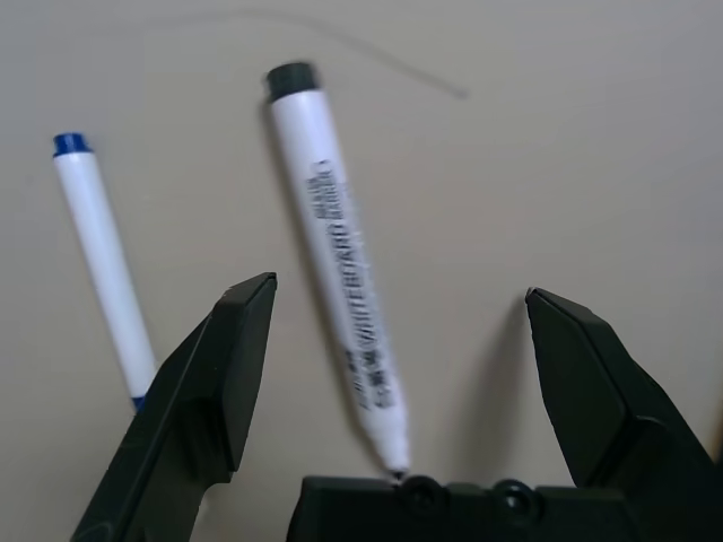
(1) distance camera the black-capped pen seen at 332,259
Answer in meters.
Solution: Somewhere near 0.138 m.
(2) Need depth of the spot at 308,328 from the camera. Answer in meters.
Solution: 0.150 m from the camera.
(3) Let me know the depth of the spot at 130,447. Answer in meters.
Solution: 0.068 m or so.
(4) Quick one: depth of the blue-capped pen seen at 104,271? Answer in meters.
Solution: Estimated at 0.141 m.
(5) how far apart the black-capped pen seen at 332,259 and the spot at 308,328
Answer in meters.
Solution: Straight line: 0.027 m.
(6) Tell me how far into the scene the spot at 25,510 sits, measured from the camera. Answer in meters.
Solution: About 0.153 m.
(7) Looking at this photo, what's the depth of the spot at 125,228? Answer in meters.
Solution: The spot at 125,228 sits about 0.143 m away.
